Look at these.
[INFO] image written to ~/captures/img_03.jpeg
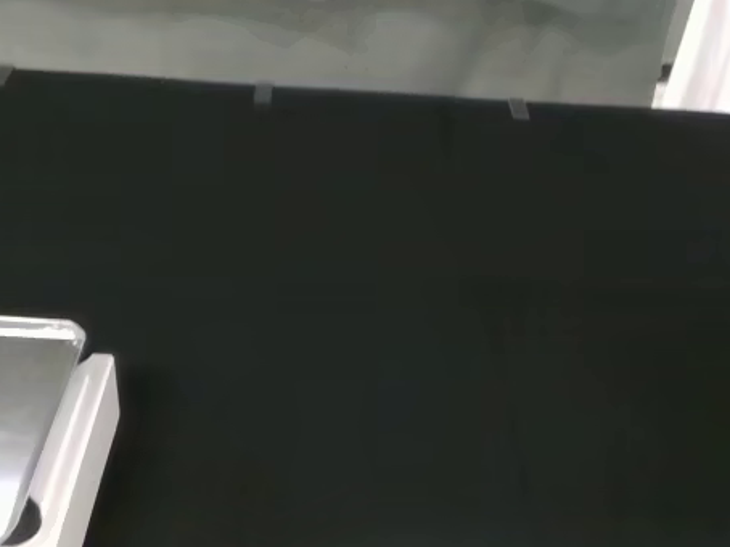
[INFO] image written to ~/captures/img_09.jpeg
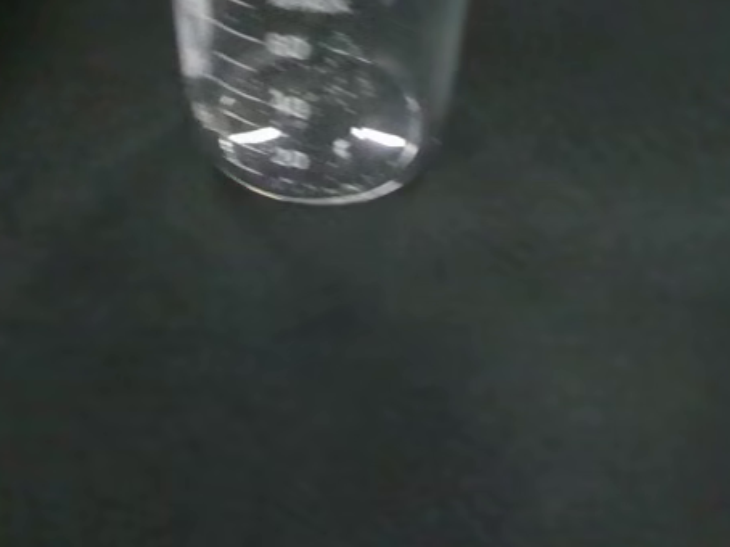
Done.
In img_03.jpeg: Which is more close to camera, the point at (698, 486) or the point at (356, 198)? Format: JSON {"result": "point at (698, 486)"}
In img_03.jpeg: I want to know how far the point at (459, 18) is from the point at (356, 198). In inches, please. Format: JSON {"result_in": 13.3}
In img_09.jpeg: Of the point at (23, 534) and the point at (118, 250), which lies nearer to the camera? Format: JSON {"result": "point at (23, 534)"}
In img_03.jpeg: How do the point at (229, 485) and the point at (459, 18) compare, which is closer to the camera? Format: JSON {"result": "point at (229, 485)"}
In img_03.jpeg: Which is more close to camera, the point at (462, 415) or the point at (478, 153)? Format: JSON {"result": "point at (462, 415)"}
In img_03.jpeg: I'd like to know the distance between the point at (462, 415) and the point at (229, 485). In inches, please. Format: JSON {"result_in": 6.3}
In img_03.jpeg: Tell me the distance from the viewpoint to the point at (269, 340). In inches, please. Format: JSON {"result_in": 27.0}
